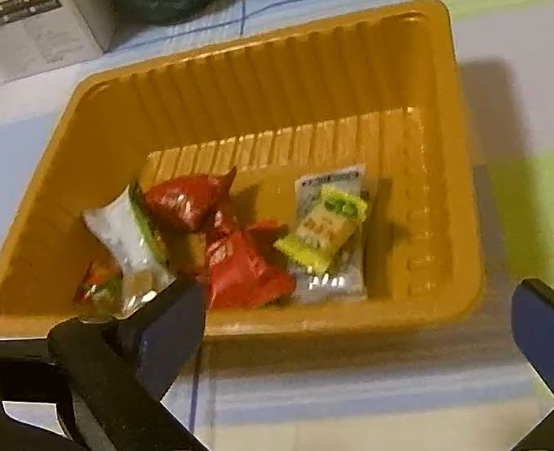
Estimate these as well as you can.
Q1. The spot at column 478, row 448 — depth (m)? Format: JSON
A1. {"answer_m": 0.255}

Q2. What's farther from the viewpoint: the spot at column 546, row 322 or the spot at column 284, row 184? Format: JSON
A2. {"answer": "spot at column 284, row 184"}

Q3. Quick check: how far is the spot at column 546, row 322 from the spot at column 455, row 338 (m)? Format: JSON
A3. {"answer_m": 0.191}

